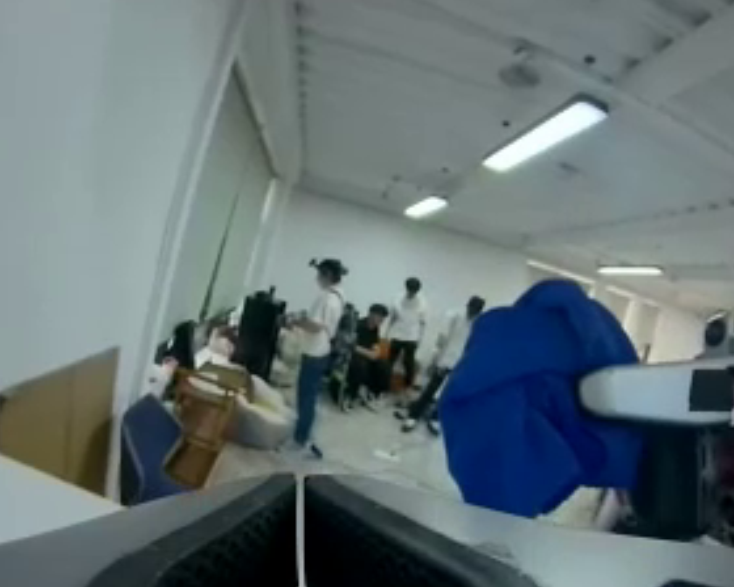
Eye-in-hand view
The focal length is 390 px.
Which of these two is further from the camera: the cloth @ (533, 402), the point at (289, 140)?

the point at (289, 140)

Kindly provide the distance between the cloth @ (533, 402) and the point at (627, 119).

2.86 meters

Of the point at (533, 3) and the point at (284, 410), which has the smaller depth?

the point at (533, 3)

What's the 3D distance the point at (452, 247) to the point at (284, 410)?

2.84 meters

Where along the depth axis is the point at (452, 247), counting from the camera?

4.89 meters

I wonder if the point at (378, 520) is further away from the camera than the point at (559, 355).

no

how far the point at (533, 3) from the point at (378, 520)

2.16 meters

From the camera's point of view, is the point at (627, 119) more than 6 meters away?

no

